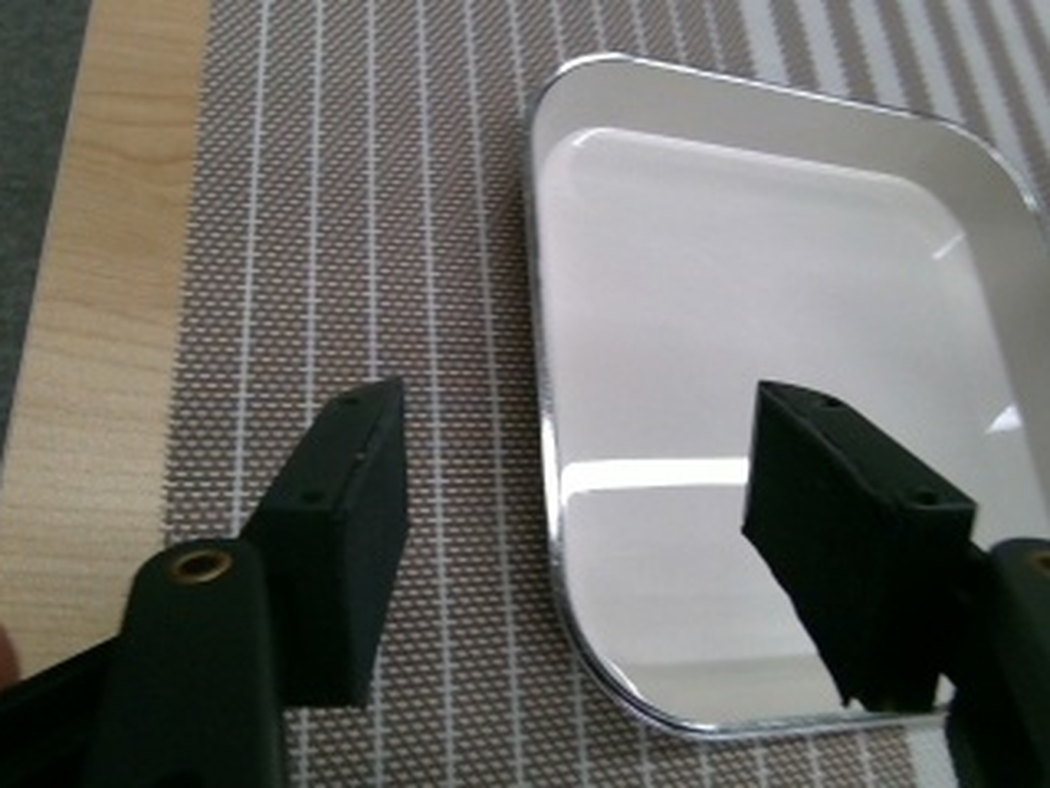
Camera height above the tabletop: 14.2 cm
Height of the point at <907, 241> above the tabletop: 0.0 cm
